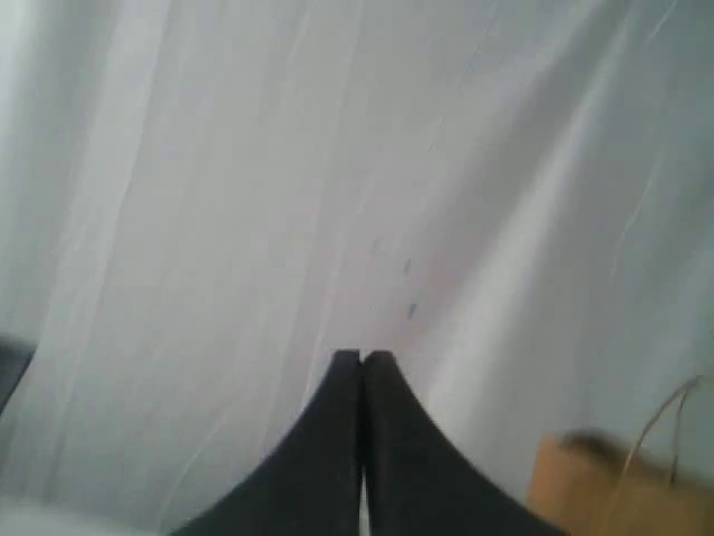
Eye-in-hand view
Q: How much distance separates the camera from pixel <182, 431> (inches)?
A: 30.0 in
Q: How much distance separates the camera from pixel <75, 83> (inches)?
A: 27.6 in
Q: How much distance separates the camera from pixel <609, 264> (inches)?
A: 33.3 in
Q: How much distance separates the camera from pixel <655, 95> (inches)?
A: 30.5 in
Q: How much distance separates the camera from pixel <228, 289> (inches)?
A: 29.7 in
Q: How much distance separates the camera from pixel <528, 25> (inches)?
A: 29.2 in
